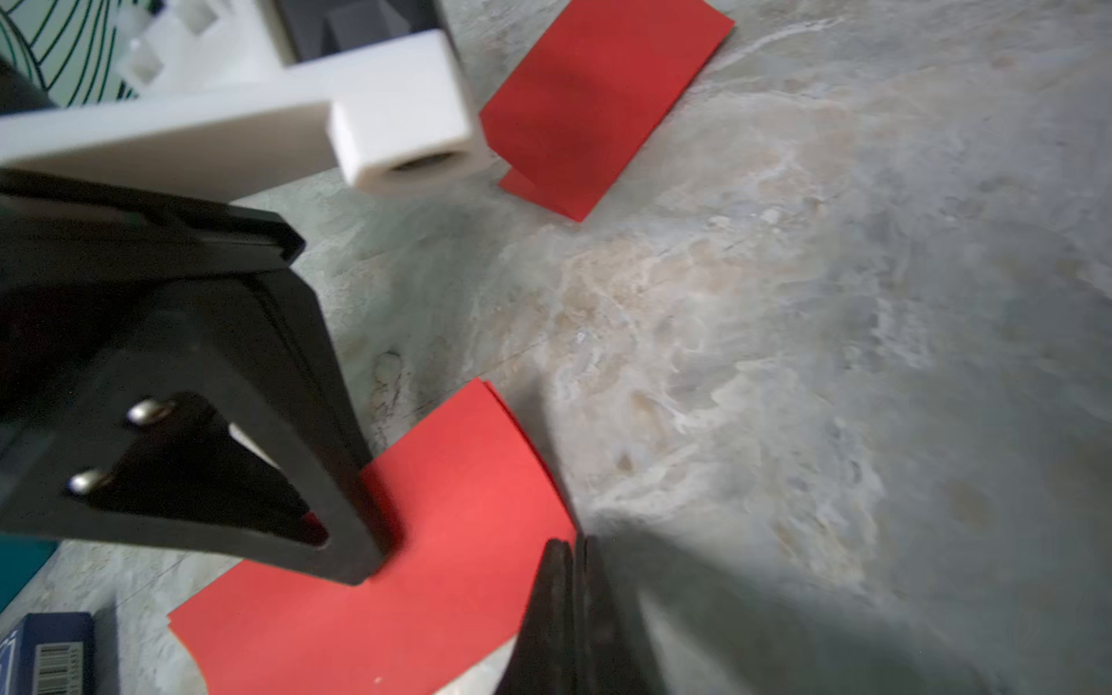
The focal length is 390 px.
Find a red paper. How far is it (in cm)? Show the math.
Position in the image: (573, 114)
Edges: (537, 42), (652, 130)
Apparent size = √((652 - 537)² + (130 - 42)²) = 145 px
Actual size ≈ 5.8 cm
Distance = focal length × actual size / apparent size = 390 × 5.8 / 145 = 15.6 cm
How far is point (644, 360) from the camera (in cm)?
11.8
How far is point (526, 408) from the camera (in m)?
0.125
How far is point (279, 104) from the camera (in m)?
0.072
